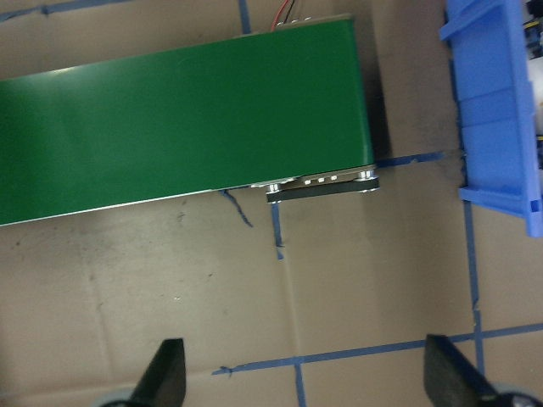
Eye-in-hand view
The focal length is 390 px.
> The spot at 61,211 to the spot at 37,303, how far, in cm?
About 16.7 centimeters.
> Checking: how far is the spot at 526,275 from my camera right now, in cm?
About 49.9 centimeters.
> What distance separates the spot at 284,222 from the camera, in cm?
About 49.3 centimeters.
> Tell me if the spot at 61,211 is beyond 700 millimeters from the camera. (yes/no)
No.
